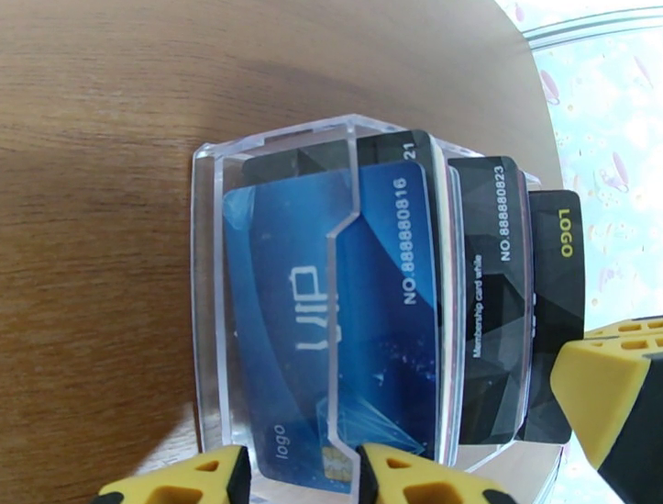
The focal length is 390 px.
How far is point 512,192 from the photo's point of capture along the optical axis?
0.10 meters

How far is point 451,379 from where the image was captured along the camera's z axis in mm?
79

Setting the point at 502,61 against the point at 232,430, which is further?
the point at 502,61

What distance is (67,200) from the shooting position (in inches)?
3.07

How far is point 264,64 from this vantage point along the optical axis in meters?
0.12

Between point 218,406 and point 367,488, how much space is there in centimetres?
5.0

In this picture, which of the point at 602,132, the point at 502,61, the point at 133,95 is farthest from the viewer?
the point at 602,132

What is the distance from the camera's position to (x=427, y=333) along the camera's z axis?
7.6cm

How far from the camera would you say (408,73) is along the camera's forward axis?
0.19 meters

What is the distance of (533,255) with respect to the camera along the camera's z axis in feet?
0.36

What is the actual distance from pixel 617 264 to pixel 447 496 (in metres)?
0.58

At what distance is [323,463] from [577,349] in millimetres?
80

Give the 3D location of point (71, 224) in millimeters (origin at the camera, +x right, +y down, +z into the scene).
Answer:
(-63, -7, 78)

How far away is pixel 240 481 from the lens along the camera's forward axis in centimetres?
7.8

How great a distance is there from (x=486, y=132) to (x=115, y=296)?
24.9 centimetres

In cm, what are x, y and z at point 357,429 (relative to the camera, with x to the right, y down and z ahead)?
(0.6, 3.9, 7.9)

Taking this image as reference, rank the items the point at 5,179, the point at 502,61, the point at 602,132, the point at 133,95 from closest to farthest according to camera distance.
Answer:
the point at 5,179 → the point at 133,95 → the point at 502,61 → the point at 602,132

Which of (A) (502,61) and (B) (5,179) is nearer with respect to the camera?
(B) (5,179)

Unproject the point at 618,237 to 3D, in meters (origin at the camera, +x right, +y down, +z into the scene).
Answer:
(0.445, -0.026, 0.463)

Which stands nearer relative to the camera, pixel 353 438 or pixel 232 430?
pixel 353 438

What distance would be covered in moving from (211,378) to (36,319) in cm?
5.2

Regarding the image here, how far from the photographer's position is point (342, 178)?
0.08 m

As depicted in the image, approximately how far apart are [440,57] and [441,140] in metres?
0.07
